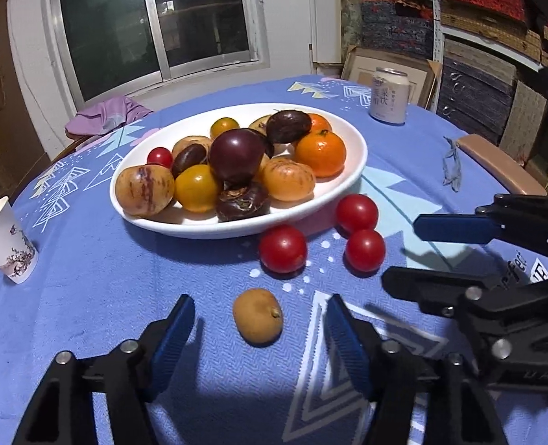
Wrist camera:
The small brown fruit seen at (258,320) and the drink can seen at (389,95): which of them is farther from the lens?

the drink can

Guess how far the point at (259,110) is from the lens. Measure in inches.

12.4 in

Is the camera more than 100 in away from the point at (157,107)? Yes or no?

no

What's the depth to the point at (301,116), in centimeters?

19.0 cm

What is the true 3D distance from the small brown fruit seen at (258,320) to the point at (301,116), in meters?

0.161 m

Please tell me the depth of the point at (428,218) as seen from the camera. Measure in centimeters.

12.9 cm

